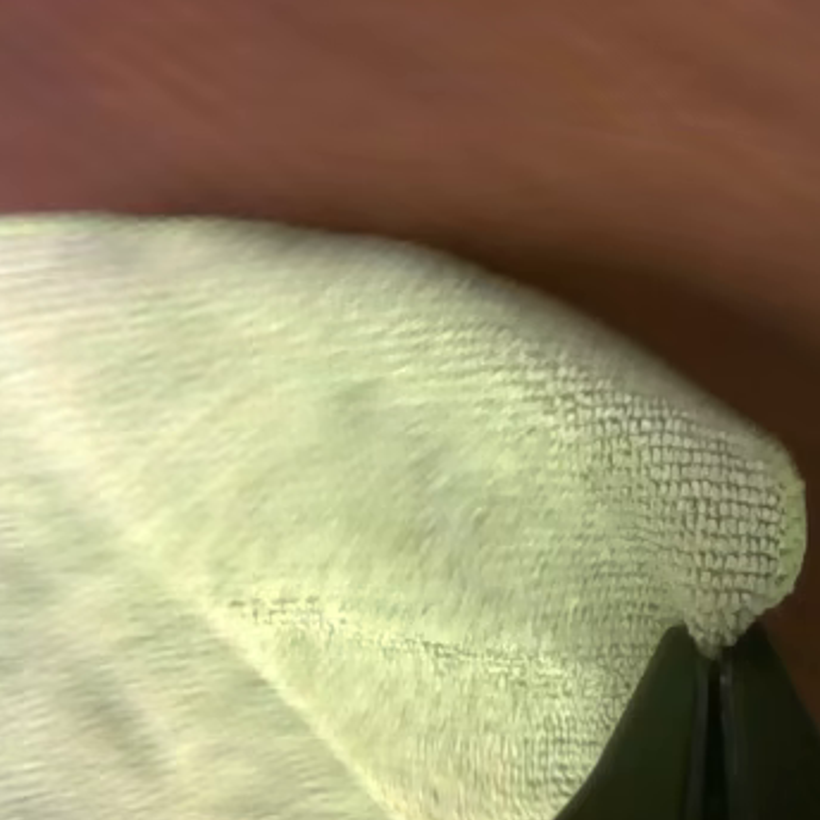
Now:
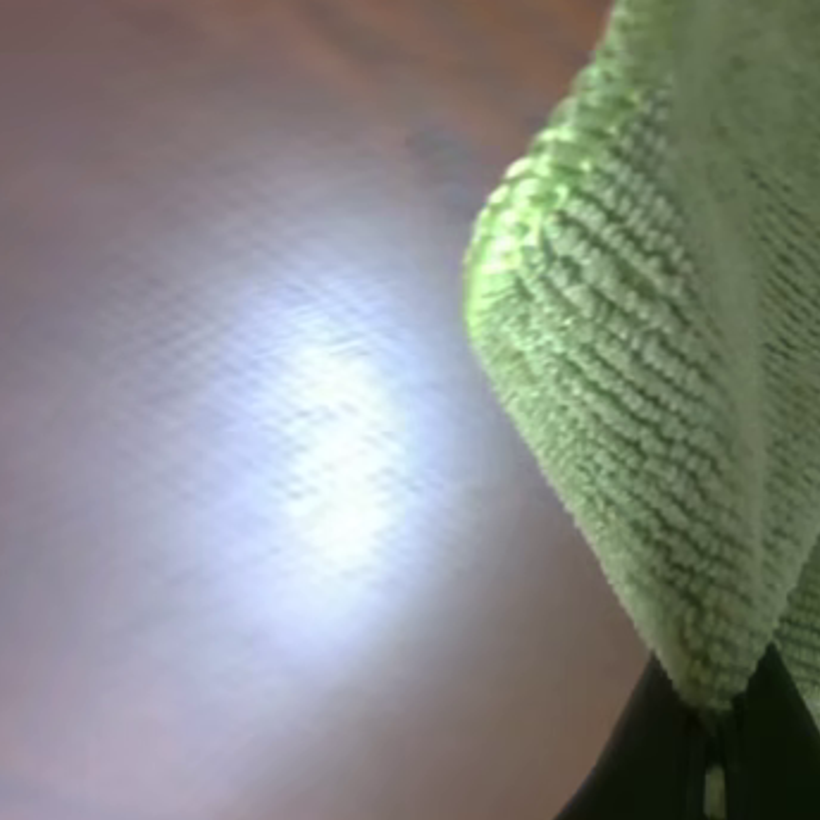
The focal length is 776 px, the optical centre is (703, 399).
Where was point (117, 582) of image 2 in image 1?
out of view
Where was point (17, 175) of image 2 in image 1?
out of view
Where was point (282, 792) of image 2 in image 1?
out of view
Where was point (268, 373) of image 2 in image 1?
out of view
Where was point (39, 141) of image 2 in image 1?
out of view
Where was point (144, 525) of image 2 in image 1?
out of view
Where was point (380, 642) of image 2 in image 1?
out of view
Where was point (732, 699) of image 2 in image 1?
on the gripper
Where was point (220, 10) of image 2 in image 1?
out of view
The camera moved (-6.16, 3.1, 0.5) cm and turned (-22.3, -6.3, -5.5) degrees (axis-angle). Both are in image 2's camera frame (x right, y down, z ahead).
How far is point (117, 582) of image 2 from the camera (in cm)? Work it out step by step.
In image 1: out of view, so can't triangulate
Depth ≈ 18.1 cm
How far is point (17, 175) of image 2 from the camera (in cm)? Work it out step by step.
In image 1: out of view, so can't triangulate
Depth ≈ 15.2 cm
